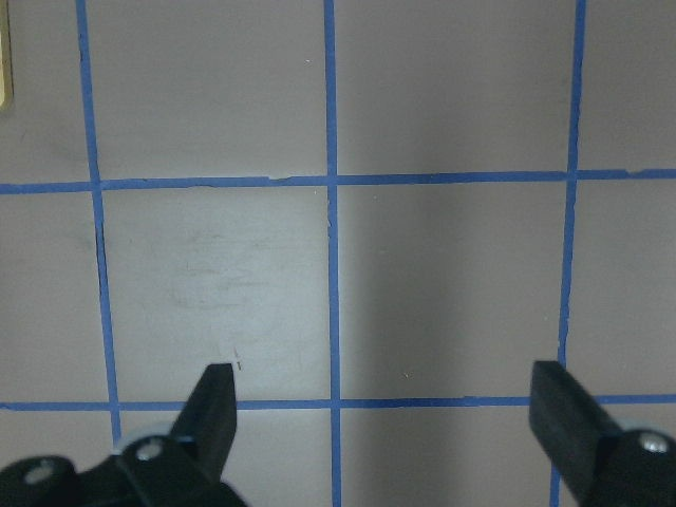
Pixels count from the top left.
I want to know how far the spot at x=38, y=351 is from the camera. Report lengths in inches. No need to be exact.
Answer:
21
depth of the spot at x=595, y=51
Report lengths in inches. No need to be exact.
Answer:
19
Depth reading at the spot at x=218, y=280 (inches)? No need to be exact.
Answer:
20
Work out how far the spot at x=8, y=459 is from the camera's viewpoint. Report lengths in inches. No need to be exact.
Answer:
22
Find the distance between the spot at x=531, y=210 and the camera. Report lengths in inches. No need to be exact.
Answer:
20
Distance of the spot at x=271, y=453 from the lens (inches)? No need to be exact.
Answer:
21
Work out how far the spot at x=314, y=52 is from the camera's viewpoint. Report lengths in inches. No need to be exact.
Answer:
19
